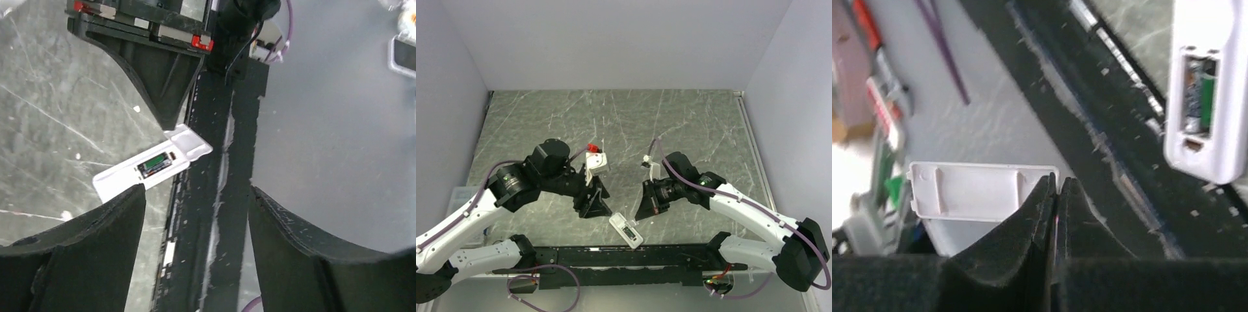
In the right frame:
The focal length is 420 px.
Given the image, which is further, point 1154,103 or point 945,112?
point 945,112

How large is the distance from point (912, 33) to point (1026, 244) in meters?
0.55

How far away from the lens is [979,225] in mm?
579

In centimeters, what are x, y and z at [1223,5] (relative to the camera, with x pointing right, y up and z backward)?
(9.1, 7.4, -19.7)

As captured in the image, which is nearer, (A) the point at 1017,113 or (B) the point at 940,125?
(A) the point at 1017,113

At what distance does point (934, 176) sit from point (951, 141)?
42.0 centimetres

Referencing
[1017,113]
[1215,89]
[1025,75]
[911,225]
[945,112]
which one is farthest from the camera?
[911,225]

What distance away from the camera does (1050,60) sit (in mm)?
350

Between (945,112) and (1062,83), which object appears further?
(945,112)

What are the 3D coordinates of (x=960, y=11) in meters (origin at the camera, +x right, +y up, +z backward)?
(-0.083, 0.154, -0.446)

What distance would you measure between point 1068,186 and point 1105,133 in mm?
201

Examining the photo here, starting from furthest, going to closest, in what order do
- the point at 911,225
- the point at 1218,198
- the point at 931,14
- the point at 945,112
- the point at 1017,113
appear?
1. the point at 911,225
2. the point at 945,112
3. the point at 931,14
4. the point at 1017,113
5. the point at 1218,198

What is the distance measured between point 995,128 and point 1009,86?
64 mm

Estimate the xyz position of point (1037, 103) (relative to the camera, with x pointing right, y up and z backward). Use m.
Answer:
(-0.002, 0.047, -0.379)

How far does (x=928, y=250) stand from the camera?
0.93m

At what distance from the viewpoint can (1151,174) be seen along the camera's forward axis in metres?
0.30

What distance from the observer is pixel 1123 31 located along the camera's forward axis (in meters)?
0.28

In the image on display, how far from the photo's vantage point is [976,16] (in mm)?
424

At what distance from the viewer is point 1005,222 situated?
3.86 inches

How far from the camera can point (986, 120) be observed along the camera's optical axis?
47.3cm

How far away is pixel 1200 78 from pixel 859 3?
2.091 feet

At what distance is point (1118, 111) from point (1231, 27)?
0.12m

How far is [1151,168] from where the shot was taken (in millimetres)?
296
